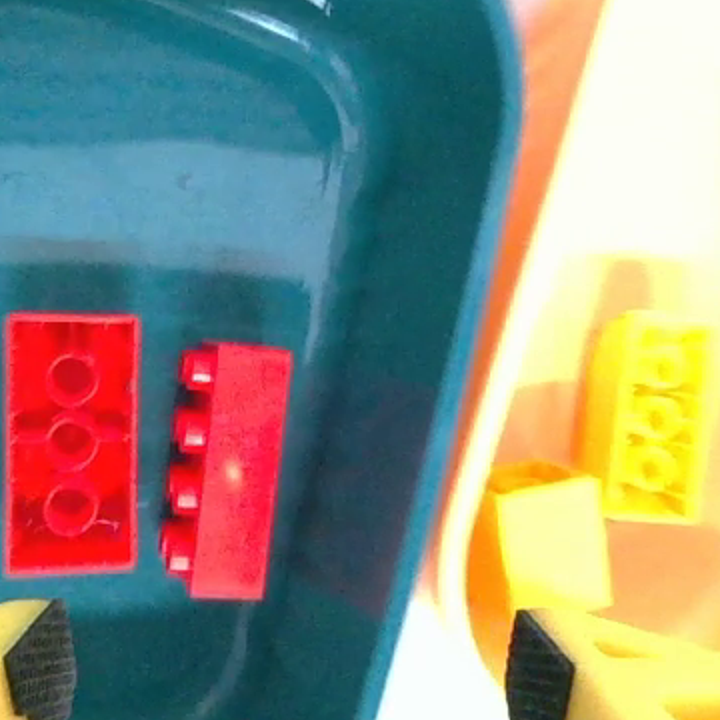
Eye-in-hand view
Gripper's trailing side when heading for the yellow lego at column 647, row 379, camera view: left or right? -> left
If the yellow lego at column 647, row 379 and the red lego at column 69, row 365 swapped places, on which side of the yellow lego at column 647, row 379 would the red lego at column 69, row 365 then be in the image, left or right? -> right
